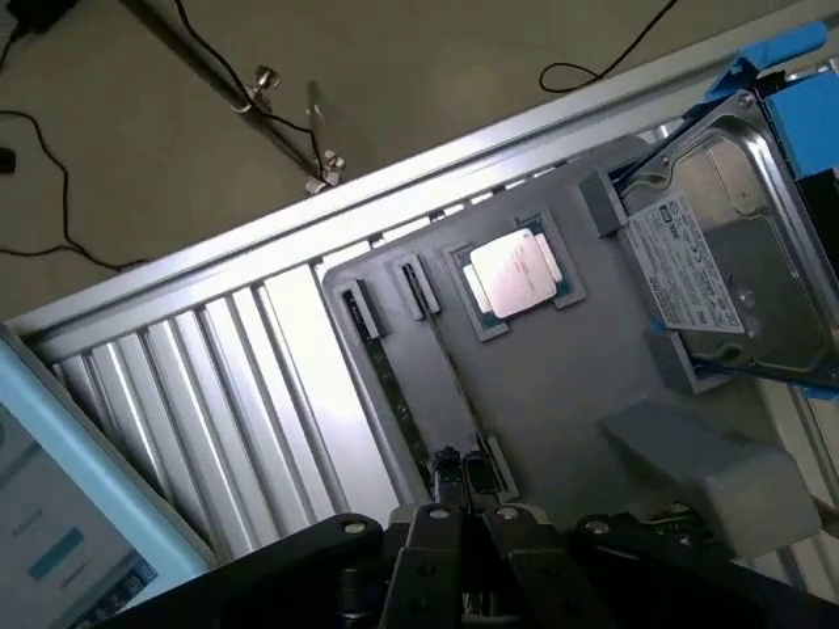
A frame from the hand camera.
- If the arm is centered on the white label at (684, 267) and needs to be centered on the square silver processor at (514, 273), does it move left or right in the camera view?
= left
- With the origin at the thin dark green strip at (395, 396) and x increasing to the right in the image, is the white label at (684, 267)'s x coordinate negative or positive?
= positive
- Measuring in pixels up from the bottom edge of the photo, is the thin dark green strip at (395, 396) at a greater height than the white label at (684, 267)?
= no
